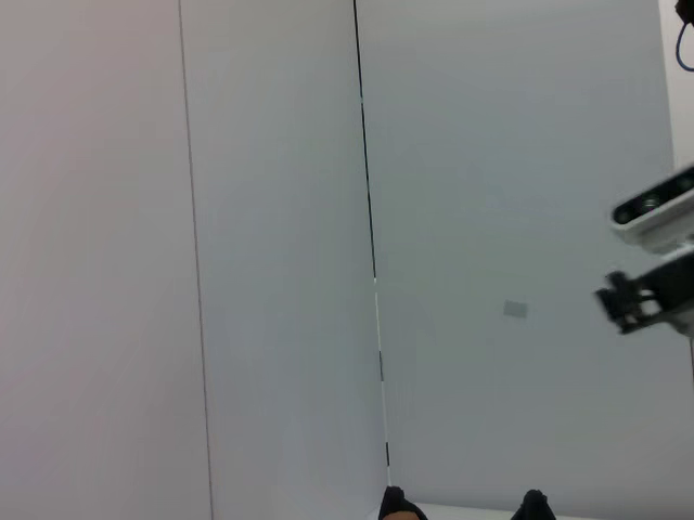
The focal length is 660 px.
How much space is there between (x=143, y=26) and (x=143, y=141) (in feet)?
0.336

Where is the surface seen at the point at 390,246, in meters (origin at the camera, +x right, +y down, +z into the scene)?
(0.077, -0.025, 0.988)

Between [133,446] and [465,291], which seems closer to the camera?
[133,446]

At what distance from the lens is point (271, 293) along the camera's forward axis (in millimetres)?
733

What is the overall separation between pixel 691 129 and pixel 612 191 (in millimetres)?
1250

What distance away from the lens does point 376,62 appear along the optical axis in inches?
39.14

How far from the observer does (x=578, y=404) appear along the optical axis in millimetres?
877

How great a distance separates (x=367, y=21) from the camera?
1.000 meters

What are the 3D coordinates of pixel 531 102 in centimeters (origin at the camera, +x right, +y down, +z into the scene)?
(25.9, -21.7, 89.8)

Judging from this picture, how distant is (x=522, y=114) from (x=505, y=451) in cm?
46.4

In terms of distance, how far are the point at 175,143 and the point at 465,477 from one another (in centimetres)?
62.8

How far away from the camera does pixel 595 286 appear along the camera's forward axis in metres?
0.865

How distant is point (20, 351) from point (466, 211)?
645 mm

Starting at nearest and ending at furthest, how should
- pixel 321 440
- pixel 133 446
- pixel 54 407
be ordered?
pixel 54 407
pixel 133 446
pixel 321 440

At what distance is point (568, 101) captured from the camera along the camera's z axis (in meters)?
0.877

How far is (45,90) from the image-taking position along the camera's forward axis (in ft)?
1.568

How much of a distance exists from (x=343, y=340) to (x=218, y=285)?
28.3 cm

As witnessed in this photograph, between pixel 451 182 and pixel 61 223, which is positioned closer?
pixel 61 223

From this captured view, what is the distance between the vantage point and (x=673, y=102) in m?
0.830

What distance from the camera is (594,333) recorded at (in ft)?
2.844

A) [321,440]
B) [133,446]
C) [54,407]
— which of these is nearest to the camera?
[54,407]

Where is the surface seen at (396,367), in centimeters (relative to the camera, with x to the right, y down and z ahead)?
(8.4, 15.7, 98.6)

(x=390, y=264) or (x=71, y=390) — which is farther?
(x=390, y=264)
